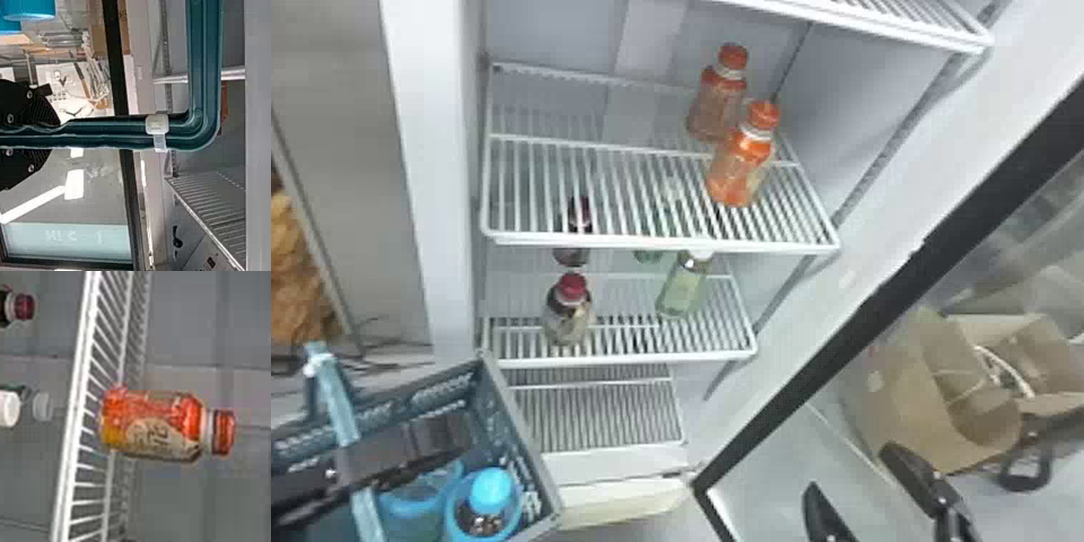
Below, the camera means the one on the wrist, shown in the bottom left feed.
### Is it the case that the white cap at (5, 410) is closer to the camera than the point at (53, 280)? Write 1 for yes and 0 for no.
1

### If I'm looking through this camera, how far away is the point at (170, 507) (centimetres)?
74.7 centimetres

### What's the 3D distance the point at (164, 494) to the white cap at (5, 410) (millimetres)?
311 millimetres

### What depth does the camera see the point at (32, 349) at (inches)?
32.0 inches

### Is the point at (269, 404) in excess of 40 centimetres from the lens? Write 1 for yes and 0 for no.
1

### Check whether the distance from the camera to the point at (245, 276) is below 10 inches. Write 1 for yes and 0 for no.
0

